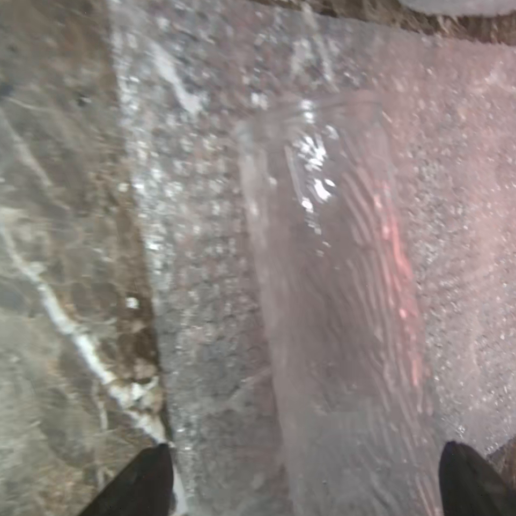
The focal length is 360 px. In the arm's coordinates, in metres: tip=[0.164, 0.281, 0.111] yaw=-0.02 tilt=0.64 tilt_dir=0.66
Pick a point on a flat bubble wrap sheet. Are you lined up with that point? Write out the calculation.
Flat bubble wrap sheet: at (515, 208)
Going straight down, the gripper lands at: (201, 350)
Offset right in the picture ≈ 0.262 m
Offset up in the picture ≈ 0.075 m
Picture right, in the arm's axes = (cos(yaw), sin(yaw)) = (cos(-0.02), sin(-0.02)) = (1.000, -0.020)
Picture up, in the arm's axes = (-sin(yaw), cos(yaw)) = (0.020, 1.000)
Move = offset right × picture right + offset up × picture up = 0.262 × (1.000, -0.020) + 0.075 × (0.020, 1.000) = (0.264, 0.070) m
New position = tip + move = (0.164, 0.281) + (0.264, 0.070) = (0.428, 0.351) m
Distance to move = √(0.264² + 0.070²) = 0.273 m
Lined up (within 0.02 m)? 0.273 ≥ 0.02, so no
